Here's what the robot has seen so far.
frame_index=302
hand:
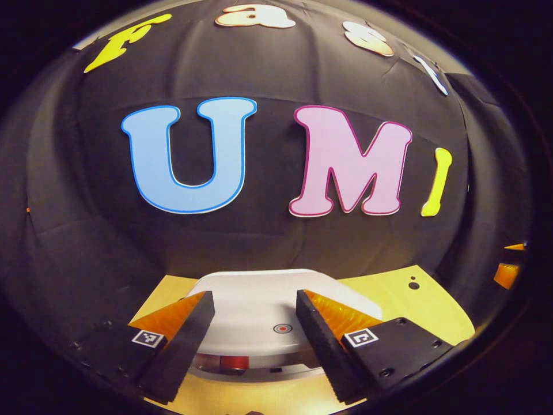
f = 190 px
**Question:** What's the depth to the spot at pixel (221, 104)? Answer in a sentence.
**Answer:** It's 13.1 inches away.

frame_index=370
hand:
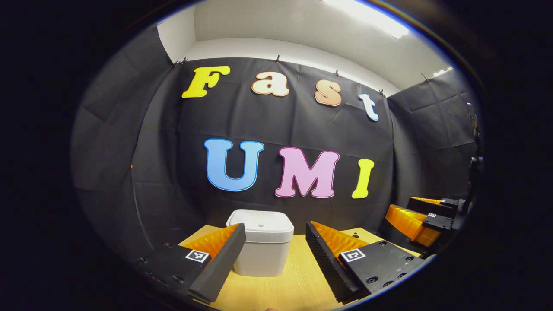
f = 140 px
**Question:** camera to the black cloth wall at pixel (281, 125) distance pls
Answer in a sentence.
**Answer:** The depth is 29.4 inches.

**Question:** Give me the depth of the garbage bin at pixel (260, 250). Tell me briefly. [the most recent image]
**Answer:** Looks like 13.0 inches.

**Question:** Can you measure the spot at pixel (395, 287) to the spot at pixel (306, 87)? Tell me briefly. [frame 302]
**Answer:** Just about 32.5 inches.

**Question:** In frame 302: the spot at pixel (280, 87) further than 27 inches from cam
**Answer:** no

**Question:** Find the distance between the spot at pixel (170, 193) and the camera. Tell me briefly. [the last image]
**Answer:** Around 25.7 inches.

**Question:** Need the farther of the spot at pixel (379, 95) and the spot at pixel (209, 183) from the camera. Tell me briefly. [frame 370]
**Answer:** Looks like the spot at pixel (379, 95).

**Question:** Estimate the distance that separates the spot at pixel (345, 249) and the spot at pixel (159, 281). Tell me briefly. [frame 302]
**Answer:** 27.8 inches

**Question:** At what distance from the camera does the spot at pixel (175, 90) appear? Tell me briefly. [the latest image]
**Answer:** About 24.6 inches from the camera.

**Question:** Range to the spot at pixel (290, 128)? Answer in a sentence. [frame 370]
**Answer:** I'd estimate 29.5 inches.

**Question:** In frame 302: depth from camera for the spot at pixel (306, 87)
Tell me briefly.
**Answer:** Looks like 13.4 inches.

